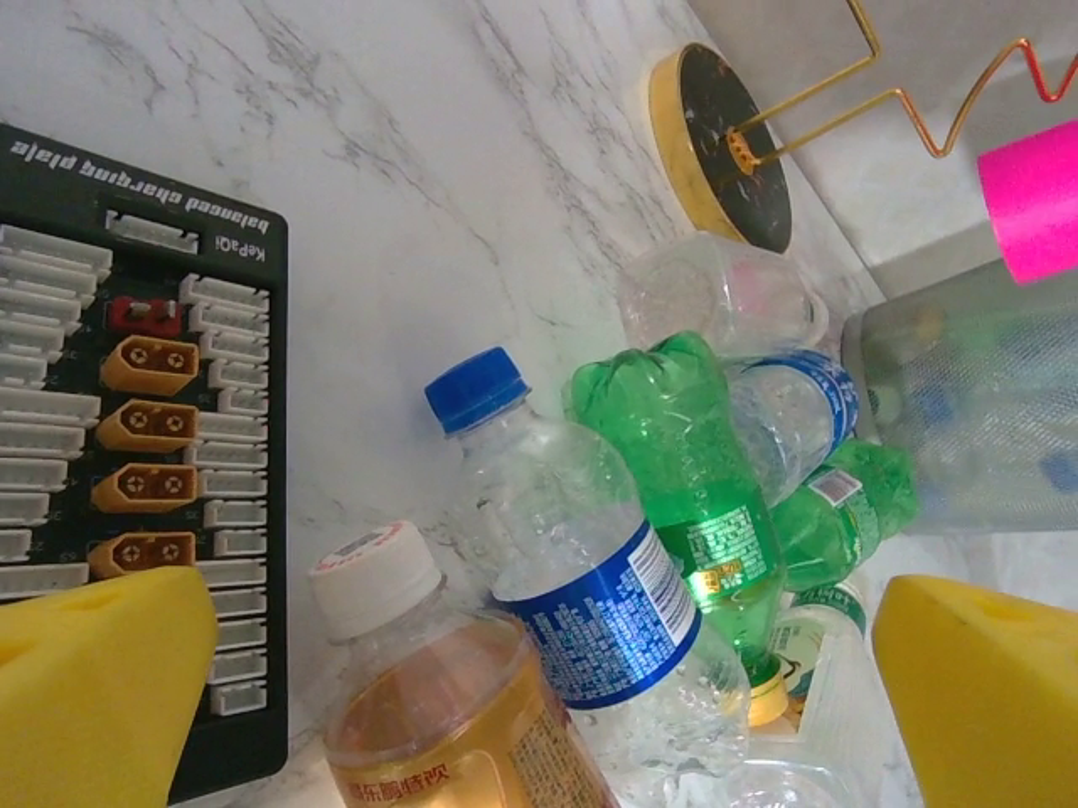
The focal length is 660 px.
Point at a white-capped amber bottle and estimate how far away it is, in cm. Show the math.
Pixel: (430, 716)
Opposite edges: (326, 756), (533, 648)
Size in pixels = √((533 - 326)² + (756 - 648)²) = 233 px
Physical size ≈ 5.4 cm
Distance from the camera = focal length × physical size / size in pixels = 660 × 5.4 / 233 = 15.3 cm
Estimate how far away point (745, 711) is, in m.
0.219
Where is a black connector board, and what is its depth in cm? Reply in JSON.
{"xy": [152, 388], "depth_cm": 14.7}
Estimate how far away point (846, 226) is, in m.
0.671
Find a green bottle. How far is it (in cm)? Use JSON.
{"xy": [691, 455], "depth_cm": 25.1}
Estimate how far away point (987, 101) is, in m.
0.538
